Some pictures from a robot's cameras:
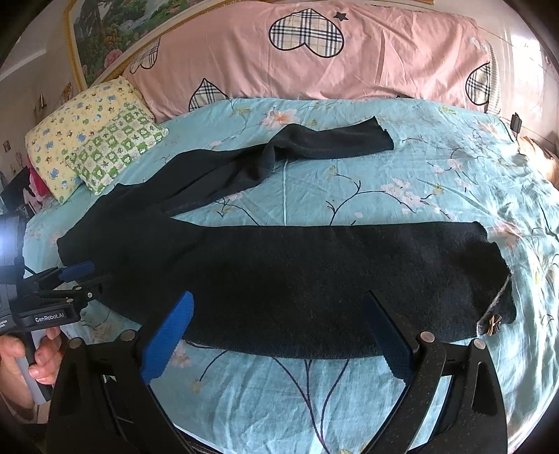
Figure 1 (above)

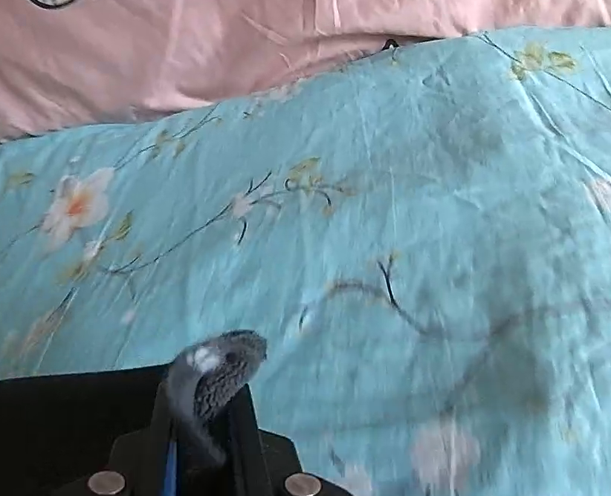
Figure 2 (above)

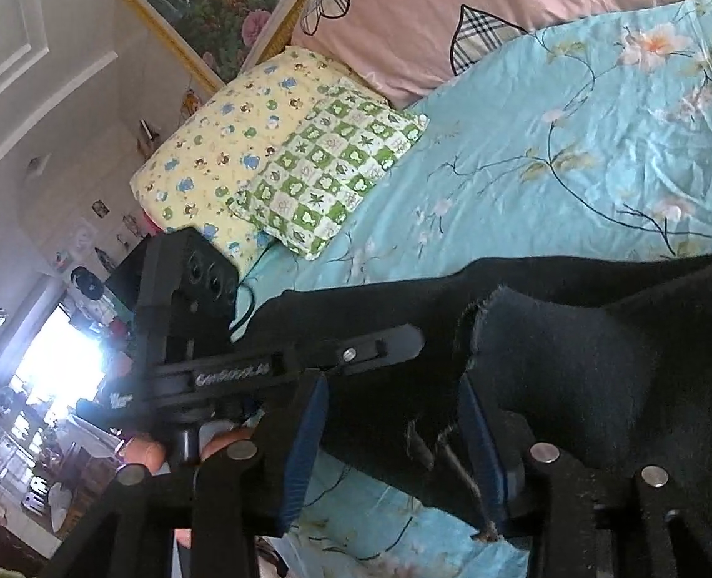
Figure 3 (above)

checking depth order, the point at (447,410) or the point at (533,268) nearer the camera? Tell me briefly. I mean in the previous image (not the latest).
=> The point at (447,410), by the look of it.
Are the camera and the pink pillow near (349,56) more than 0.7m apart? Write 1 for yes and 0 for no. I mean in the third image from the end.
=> 0
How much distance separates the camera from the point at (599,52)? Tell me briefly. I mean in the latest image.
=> Close to 0.342m.
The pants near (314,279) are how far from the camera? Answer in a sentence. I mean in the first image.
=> It's 0.157m away.
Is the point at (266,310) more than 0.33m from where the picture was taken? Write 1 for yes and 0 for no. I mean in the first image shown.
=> 0
